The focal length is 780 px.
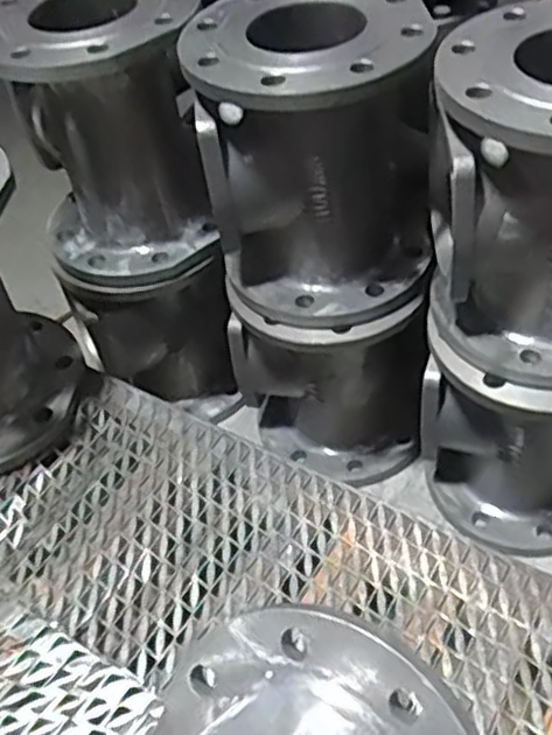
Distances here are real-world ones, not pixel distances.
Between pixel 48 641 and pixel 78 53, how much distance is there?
1.581ft

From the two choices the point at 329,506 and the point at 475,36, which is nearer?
the point at 475,36

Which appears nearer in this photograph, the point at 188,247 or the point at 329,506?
the point at 329,506

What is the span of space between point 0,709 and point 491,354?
1.585 ft

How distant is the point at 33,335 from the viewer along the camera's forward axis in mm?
777

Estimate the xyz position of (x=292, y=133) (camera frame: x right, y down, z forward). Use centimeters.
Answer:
(1.4, -19.9, 66.2)

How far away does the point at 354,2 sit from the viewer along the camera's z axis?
0.672 m

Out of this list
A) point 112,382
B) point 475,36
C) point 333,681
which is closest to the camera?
point 333,681

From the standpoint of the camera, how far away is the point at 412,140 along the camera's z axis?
0.852 m

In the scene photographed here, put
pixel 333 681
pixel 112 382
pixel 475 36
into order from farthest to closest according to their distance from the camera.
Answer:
pixel 112 382
pixel 475 36
pixel 333 681

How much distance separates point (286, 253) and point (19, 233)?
0.760m

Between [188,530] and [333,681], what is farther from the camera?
[188,530]

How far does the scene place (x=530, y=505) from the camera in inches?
33.78

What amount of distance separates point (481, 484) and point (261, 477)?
29.7 cm

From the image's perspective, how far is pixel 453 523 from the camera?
0.874 metres

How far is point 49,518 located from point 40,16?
0.459m

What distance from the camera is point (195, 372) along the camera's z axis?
0.996 meters

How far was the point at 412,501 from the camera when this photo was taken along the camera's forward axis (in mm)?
902

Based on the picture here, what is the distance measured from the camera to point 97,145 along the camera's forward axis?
76.7 cm

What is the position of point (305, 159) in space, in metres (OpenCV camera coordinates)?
(0.026, -0.181, 0.676)

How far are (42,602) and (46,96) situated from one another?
45.7 cm

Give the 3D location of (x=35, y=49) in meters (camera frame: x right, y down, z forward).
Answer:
(-0.206, -0.273, 0.678)

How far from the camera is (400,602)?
2.032ft
